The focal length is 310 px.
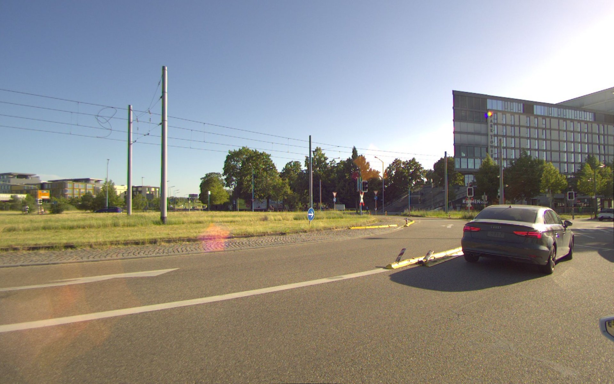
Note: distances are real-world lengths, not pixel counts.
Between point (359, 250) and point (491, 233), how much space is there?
137 inches

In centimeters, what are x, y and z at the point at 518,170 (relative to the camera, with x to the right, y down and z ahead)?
(4356, -473, 6570)

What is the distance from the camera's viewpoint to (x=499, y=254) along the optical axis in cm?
623

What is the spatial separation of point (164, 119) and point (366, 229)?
1274 cm

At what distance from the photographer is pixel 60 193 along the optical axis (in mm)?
66909

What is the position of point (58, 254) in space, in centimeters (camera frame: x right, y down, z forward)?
(-614, 141, 769)

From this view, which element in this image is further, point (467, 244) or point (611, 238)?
point (611, 238)

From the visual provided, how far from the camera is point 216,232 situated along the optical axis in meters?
11.2

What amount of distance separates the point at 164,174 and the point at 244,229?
339 inches

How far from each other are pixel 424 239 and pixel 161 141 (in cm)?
1465

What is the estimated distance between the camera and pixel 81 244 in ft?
29.5

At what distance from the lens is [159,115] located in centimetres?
1767

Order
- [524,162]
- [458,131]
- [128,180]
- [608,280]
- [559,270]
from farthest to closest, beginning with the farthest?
[458,131] → [524,162] → [128,180] → [559,270] → [608,280]

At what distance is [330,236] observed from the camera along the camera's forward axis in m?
11.8

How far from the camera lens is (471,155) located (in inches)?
3141

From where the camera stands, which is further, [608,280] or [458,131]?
[458,131]

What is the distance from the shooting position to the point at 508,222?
20.7ft

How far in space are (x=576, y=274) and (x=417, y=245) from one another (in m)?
4.09

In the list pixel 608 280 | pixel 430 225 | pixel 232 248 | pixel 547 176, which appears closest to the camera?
pixel 608 280

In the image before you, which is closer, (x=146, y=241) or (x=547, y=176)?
(x=146, y=241)

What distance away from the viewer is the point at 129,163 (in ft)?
80.2

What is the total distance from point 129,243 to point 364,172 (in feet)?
176

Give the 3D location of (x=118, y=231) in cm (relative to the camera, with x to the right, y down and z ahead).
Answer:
(-713, 131, 1174)
